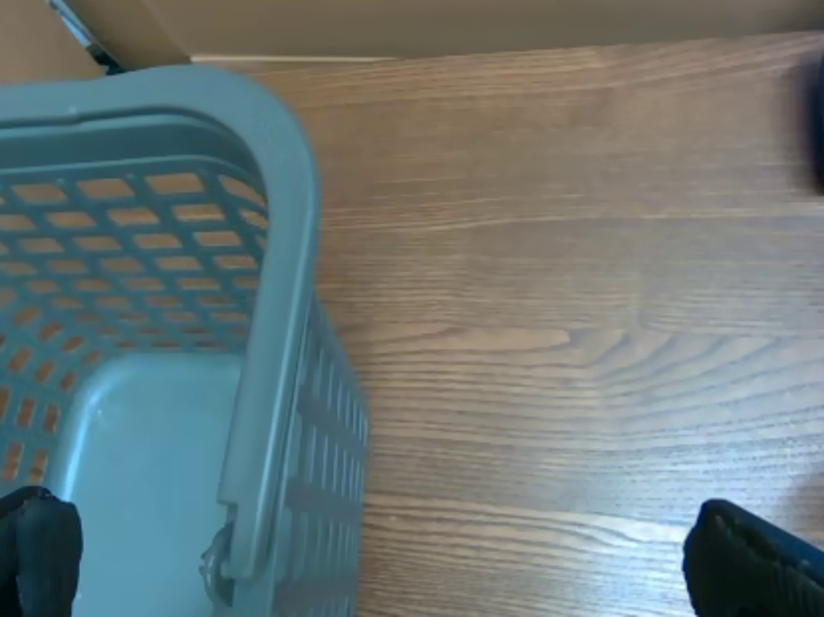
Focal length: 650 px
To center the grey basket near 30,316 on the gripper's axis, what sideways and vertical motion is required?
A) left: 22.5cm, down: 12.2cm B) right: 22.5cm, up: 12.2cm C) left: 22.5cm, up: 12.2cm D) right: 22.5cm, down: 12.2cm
A)
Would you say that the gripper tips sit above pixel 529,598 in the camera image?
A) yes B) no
A)
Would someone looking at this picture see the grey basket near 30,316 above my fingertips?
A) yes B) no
A)
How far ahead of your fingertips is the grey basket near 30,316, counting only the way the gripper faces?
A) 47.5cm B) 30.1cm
B)
